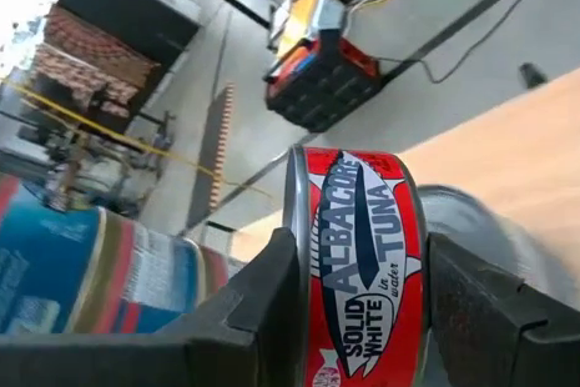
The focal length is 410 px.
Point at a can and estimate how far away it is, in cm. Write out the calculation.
Location: (352, 215)
Edge pixels: (302, 276), (421, 272)
Size in pixels = √((421 − 302)² + (276 − 272)²) = 119 px
True size ≈ 2.8 cm
Distance = focal length × true size / size in pixels = 410 × 2.8 / 119 = 9.6 cm
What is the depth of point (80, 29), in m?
4.70
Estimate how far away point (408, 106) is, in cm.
183.7
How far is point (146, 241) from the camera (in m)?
0.16
